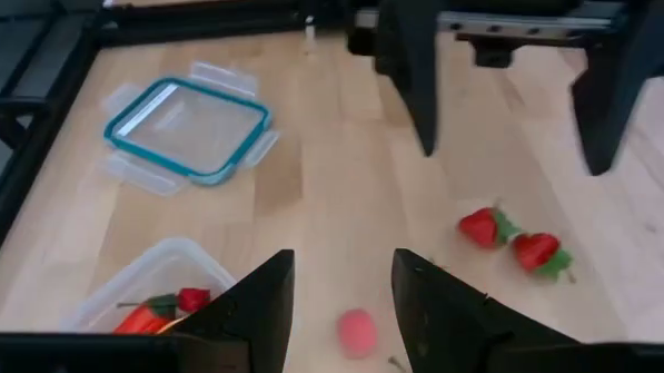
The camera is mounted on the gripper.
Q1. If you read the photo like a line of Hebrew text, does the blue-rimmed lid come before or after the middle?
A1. After.

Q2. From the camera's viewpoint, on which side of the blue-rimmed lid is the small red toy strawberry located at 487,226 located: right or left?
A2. Right.

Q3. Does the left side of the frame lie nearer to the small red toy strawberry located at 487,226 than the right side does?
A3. No.

